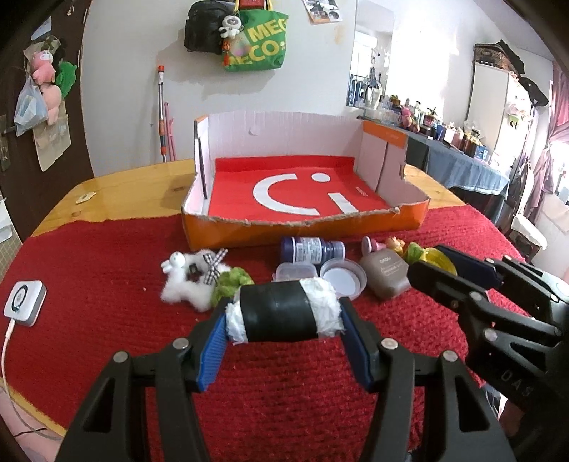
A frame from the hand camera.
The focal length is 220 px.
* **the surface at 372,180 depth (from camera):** 350 millimetres.
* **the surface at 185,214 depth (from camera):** 176 millimetres.
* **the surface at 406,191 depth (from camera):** 270 millimetres.
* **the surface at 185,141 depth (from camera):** 1145 millimetres.
